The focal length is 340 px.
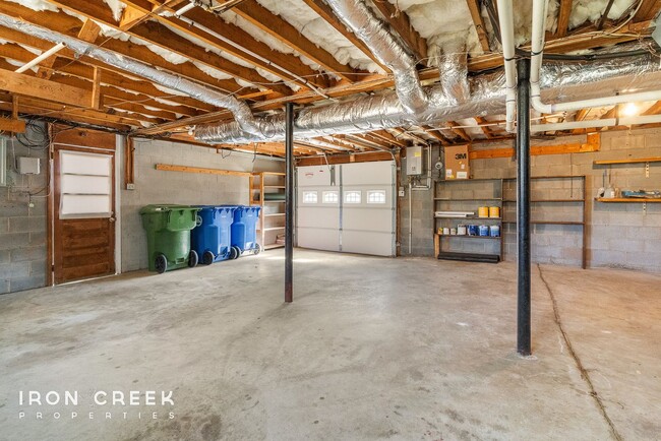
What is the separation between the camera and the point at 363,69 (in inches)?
123

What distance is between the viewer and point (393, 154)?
22.7 ft

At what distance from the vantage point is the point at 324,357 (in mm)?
2418

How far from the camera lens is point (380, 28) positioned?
2.00 meters

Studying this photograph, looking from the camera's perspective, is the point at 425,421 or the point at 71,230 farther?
the point at 71,230

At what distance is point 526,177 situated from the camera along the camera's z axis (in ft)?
7.85

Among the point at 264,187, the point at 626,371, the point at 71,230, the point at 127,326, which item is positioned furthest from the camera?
the point at 264,187

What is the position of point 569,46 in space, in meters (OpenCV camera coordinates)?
(1.71, -1.25, 2.40)

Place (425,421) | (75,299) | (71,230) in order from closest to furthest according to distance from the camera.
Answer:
(425,421), (75,299), (71,230)

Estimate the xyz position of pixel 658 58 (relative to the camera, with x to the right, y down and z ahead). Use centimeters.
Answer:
(214, -106, 219)

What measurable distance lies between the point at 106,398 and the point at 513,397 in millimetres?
2334

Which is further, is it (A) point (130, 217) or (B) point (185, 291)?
(A) point (130, 217)

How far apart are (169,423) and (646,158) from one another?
6.87m

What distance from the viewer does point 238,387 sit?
2027mm

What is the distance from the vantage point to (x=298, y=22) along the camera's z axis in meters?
2.34

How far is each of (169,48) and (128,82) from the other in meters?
1.18

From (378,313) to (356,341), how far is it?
718mm

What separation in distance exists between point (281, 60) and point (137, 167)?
3.85 metres

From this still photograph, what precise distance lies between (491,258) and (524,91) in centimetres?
420

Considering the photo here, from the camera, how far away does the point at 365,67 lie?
308 centimetres

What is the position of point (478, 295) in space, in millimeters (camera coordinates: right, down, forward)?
(1759, 888, 3984)

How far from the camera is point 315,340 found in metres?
2.70
